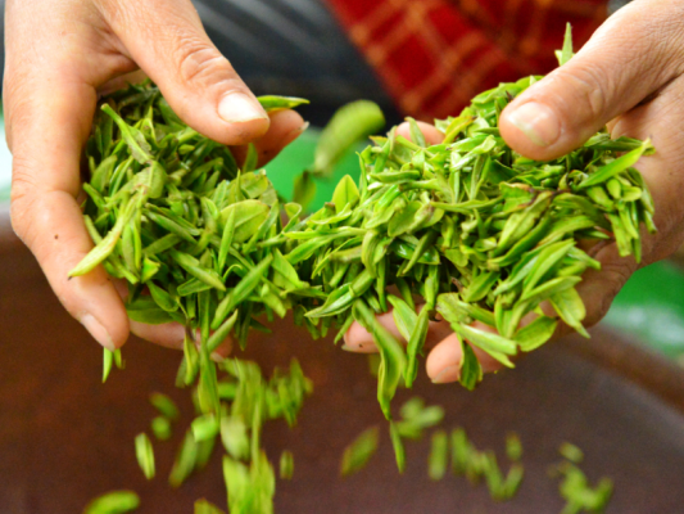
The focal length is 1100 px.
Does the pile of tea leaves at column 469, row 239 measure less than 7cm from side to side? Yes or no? no
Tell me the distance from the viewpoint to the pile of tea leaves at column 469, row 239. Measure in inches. 14.4in
